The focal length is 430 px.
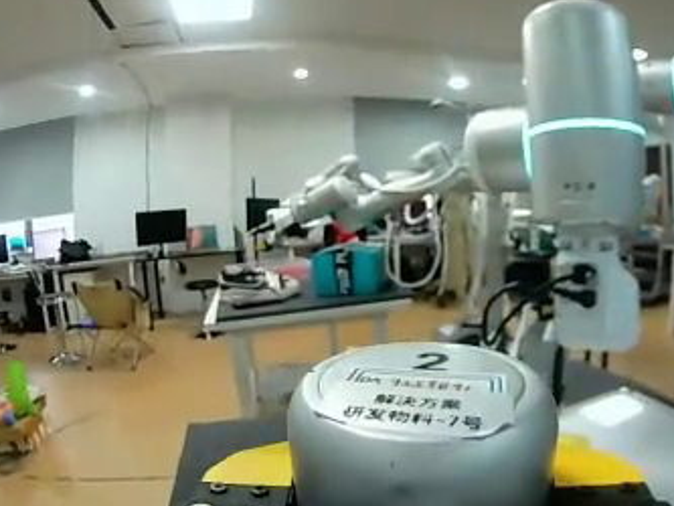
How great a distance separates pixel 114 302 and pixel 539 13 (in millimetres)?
3302

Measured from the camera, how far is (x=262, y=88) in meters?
4.62

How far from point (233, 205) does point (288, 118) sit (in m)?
1.20

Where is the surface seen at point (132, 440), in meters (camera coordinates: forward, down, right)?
(1.947, 0.955, -1.138)

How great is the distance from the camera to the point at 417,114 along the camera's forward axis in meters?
5.11

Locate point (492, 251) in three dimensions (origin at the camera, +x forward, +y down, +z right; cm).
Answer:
(215.8, -0.7, 81.8)

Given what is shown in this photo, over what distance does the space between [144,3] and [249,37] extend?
1109mm

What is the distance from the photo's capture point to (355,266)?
1497mm

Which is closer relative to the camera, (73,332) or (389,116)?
(73,332)

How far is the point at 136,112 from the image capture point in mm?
4582

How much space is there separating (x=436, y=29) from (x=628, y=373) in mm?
3131

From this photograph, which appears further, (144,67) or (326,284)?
(144,67)

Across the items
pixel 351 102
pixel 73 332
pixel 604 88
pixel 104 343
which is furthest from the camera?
pixel 351 102

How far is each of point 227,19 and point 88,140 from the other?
267.2 cm

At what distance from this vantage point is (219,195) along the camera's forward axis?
481.7cm

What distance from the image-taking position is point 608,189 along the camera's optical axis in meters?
0.26

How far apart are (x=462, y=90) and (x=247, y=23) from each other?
277.6 cm

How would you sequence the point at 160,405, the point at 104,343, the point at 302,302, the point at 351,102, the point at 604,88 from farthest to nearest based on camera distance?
the point at 351,102 > the point at 104,343 > the point at 160,405 > the point at 302,302 > the point at 604,88

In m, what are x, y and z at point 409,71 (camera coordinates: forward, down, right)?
(4.228, -1.930, 0.704)

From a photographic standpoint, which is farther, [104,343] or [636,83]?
[104,343]

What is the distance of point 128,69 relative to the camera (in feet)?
11.59

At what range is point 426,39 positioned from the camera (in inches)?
138.54

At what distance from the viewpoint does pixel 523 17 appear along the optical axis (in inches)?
113.01
